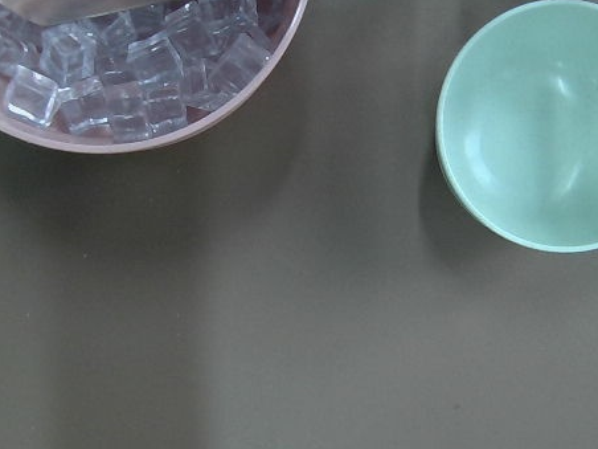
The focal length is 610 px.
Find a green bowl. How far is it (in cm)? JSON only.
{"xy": [562, 109], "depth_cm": 37.0}
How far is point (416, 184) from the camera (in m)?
0.38
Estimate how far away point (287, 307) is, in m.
0.37
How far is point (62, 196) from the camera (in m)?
0.37
